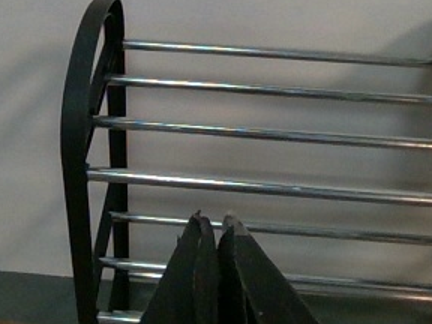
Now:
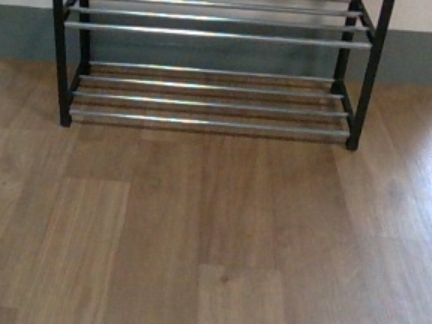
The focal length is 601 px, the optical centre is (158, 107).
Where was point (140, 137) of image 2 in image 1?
hidden
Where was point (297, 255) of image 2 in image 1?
hidden
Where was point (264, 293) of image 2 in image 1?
out of view
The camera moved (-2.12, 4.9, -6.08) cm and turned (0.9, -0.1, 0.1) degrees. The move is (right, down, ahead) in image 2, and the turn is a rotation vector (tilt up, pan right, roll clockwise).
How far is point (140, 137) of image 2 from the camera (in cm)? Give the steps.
In image 1: hidden, so can't triangulate
Depth ≈ 99.8 cm
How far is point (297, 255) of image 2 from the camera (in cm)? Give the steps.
In image 1: hidden, so can't triangulate
Depth ≈ 77.7 cm
